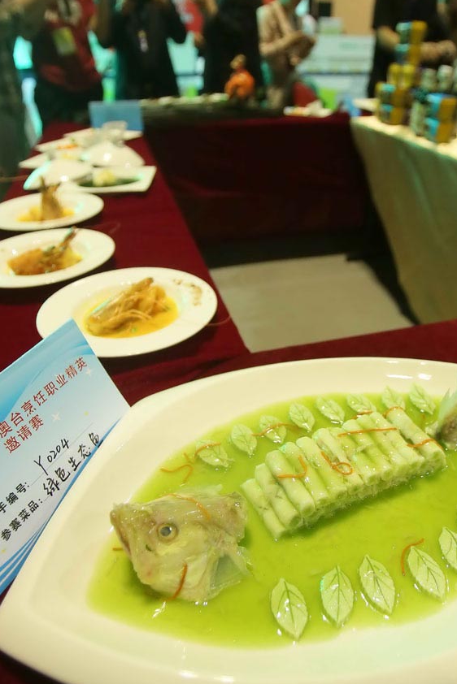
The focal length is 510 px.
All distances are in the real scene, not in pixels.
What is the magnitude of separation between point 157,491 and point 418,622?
11.1 inches

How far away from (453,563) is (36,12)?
242 cm

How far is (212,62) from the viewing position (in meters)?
3.05

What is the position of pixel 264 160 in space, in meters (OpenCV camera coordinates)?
(0.21, -1.02, 2.81)

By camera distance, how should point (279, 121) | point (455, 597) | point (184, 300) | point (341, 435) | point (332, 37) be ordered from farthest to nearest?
point (332, 37)
point (279, 121)
point (184, 300)
point (341, 435)
point (455, 597)

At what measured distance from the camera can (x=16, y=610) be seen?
0.44 meters

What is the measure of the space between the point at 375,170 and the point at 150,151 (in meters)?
1.20

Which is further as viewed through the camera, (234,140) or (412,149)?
(234,140)

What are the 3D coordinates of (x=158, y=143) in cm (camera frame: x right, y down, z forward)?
(-36, -105, 266)

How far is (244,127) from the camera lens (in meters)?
2.69

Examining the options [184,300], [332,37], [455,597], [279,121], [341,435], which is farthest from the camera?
[332,37]

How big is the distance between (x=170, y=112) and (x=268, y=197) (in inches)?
28.1

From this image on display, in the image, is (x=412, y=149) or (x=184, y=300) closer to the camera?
(x=184, y=300)

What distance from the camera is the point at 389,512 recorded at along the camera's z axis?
1.80 feet

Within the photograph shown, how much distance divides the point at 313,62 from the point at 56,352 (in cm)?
605

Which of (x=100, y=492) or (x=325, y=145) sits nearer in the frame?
(x=100, y=492)

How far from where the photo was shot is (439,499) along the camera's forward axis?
561 millimetres

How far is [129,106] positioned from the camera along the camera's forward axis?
2.48 meters

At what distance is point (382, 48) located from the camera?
3.18 metres

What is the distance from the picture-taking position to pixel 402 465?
0.56 metres

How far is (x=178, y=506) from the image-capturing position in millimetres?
505

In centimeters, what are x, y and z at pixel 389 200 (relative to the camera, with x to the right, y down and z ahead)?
(85, -75, 261)

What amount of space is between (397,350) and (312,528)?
380 mm
